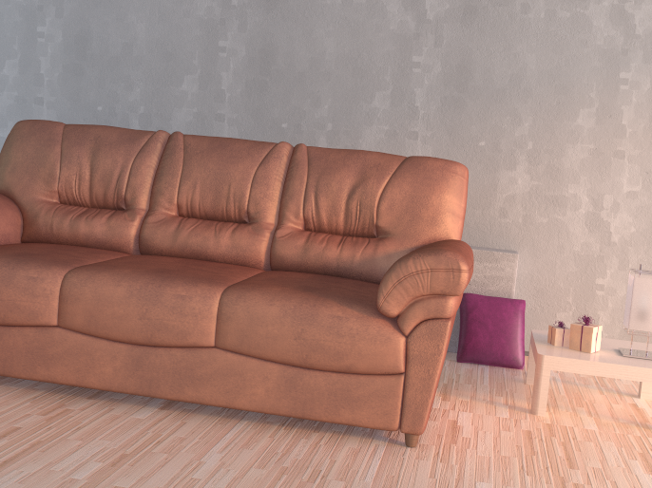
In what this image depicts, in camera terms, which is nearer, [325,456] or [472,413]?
[325,456]

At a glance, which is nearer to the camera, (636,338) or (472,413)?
(472,413)

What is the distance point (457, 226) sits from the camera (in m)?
3.39

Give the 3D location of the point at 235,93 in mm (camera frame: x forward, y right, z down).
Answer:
(4543, -488, -812)

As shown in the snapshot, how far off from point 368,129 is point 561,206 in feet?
3.53

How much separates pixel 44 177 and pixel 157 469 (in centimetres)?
173

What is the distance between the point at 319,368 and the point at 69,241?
4.46 feet

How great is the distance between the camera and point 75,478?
228 cm

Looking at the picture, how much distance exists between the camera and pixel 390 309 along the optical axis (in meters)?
2.70

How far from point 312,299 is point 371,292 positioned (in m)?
0.33

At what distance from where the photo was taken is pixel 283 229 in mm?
3429

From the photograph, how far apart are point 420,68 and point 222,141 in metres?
1.27

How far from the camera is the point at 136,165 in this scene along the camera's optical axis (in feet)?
11.8

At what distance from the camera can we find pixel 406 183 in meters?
3.40

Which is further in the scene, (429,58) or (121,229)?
(429,58)

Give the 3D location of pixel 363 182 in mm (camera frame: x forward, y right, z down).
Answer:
(3425, 154, -250)

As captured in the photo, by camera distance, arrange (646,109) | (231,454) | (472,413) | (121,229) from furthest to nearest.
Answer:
(646,109) → (121,229) → (472,413) → (231,454)

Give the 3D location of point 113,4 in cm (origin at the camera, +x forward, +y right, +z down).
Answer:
(464, -116, -132)

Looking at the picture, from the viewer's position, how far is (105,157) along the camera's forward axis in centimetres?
363

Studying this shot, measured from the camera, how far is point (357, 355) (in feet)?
8.91

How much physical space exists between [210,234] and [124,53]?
170 cm

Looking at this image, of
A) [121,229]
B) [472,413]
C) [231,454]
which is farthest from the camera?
[121,229]

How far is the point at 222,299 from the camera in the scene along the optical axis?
2826 mm
